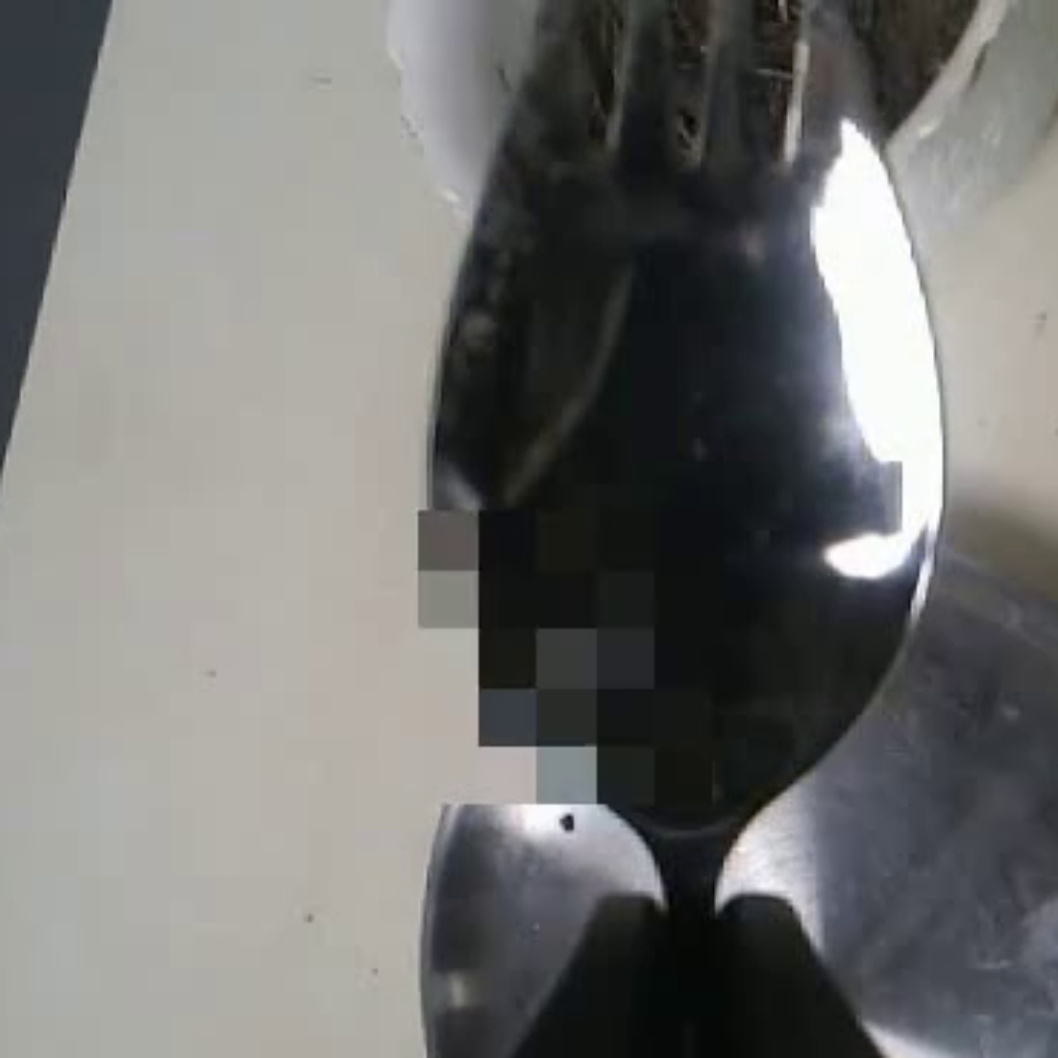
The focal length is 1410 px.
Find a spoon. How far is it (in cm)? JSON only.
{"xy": [693, 445], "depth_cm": 10.5}
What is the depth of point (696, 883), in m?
0.111
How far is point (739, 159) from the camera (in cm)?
10.3
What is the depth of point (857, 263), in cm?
10.4
